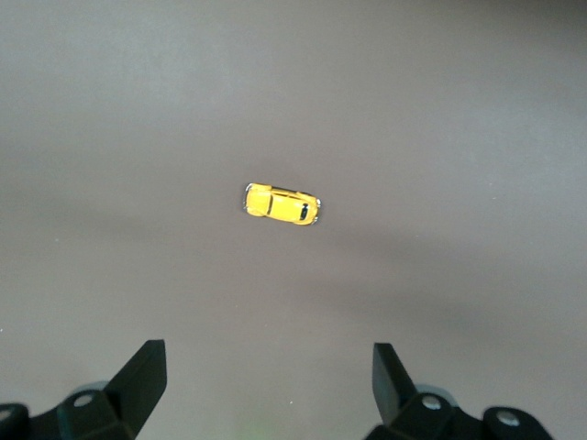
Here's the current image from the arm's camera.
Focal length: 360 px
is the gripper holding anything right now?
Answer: no, the gripper is empty.
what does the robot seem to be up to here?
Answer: probably reaching for a toy car
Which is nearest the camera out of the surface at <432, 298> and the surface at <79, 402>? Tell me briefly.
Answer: The surface at <79, 402>.
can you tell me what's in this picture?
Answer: a small yellow toy car sits on a plain grey surface, with two black gripper fingers showing at the bottom.
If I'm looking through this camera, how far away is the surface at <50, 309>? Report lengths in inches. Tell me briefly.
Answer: 23 in or so.
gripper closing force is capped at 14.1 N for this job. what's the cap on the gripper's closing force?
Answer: it's capped at 14.1 N.
